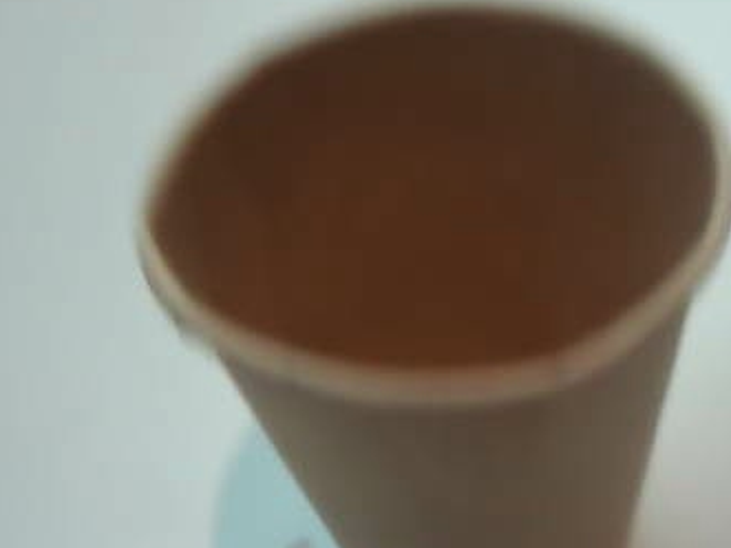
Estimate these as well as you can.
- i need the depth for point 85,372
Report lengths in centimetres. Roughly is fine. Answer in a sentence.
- The estimated depth of point 85,372 from the camera is 24 centimeters.
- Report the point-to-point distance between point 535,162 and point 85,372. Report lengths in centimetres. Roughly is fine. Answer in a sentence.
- The direct distance between point 535,162 and point 85,372 works out to 13 centimeters.
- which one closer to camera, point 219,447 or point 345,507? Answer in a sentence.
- Checking point 219,447 against point 345,507, the one with less depth is point 345,507.
